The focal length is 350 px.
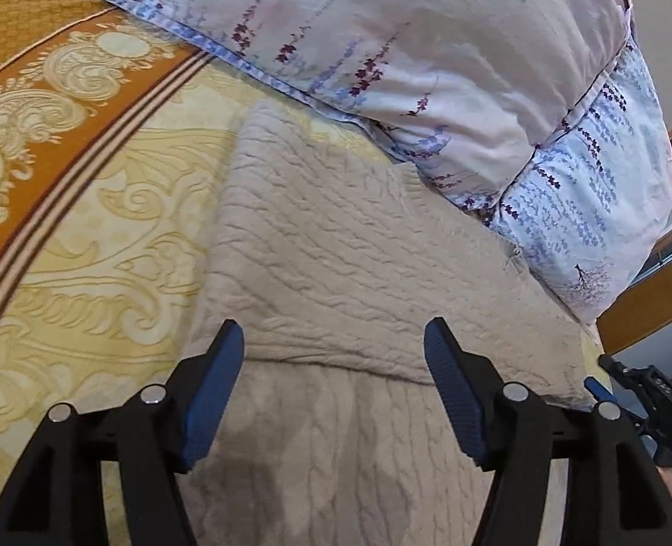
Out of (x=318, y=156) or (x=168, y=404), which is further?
(x=318, y=156)

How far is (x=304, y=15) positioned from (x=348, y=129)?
0.361 feet

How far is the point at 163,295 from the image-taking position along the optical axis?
13.0 cm

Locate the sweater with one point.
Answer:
[337,267]

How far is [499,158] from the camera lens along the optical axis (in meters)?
0.31

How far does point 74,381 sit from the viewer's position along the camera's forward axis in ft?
0.30

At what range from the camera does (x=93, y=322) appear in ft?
0.35

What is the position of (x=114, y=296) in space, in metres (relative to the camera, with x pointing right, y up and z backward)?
(-0.087, -0.011, -0.116)

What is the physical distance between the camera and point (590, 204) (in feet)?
1.16

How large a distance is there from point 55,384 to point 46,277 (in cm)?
4.2

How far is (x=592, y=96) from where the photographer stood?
301 mm

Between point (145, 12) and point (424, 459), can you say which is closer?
point (424, 459)

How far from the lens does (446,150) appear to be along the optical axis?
0.29m

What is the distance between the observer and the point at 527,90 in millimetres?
274

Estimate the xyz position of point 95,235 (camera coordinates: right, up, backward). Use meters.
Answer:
(-0.102, 0.013, -0.120)

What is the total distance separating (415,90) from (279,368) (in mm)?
241

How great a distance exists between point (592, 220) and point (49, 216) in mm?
532
